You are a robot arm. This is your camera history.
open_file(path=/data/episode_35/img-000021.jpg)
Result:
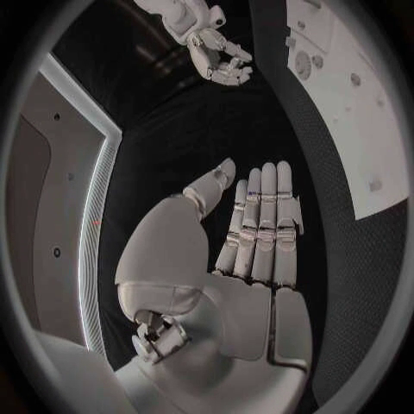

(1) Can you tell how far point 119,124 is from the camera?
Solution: Around 1215 mm.
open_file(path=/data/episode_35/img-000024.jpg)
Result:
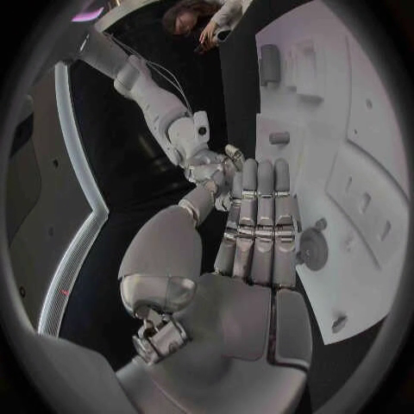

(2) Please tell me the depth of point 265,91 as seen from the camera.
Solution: Around 127 mm.
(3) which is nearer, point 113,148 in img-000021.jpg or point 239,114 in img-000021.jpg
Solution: Point 239,114 in img-000021.jpg.
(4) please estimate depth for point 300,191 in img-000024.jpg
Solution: Around 141 mm.
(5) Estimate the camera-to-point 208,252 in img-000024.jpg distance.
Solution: Around 771 mm.
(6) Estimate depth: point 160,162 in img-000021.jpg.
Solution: Around 881 mm.
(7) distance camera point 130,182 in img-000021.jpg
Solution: Around 963 mm.
